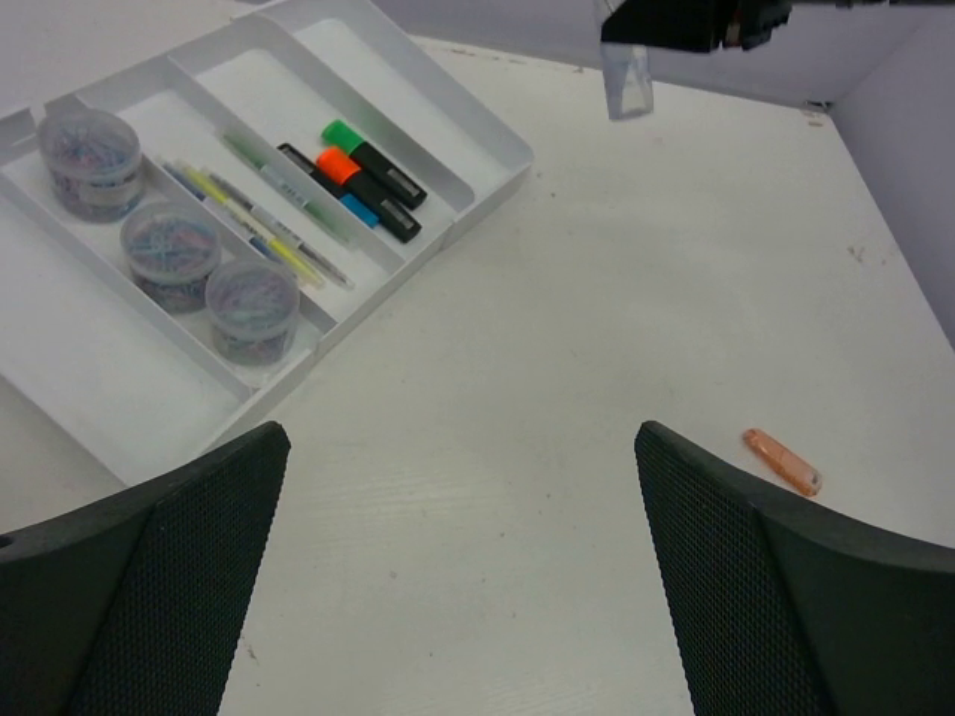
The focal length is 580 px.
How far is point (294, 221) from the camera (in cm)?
47.8
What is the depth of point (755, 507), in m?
0.089
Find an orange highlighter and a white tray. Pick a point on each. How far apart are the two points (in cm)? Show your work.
Orange highlighter: pixel (773, 454), depth ≈ 54.4 cm
White tray: pixel (130, 379), depth ≈ 38.8 cm
Gap across the image ≈ 51.5 cm
Depth gap = 54.4 - 38.8 = 15.6 cm
Straight-line distance = √(gap across the image² + depth gap²) = √(51.5² + 15.6²) = 53.8 cm
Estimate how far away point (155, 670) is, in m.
0.091
